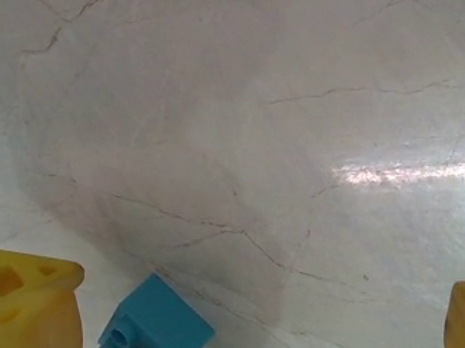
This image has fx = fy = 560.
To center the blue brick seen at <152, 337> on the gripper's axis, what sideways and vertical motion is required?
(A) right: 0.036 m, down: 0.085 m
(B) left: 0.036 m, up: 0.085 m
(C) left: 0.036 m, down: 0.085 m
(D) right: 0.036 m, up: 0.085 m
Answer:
C
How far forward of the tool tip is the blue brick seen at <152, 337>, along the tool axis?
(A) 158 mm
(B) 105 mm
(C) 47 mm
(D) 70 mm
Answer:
D
